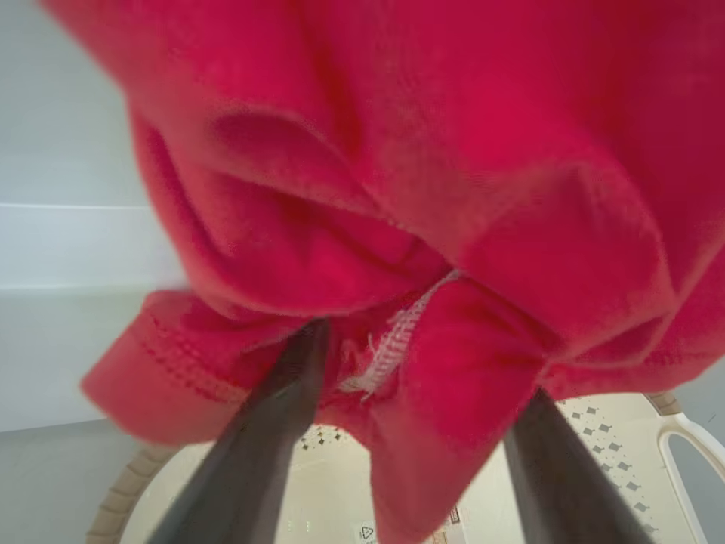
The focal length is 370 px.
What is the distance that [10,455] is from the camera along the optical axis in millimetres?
262

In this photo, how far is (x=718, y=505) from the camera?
1.123 feet

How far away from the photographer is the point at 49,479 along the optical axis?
261mm

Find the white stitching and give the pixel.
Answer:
[398, 339]

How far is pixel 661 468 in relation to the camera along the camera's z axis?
0.185 meters
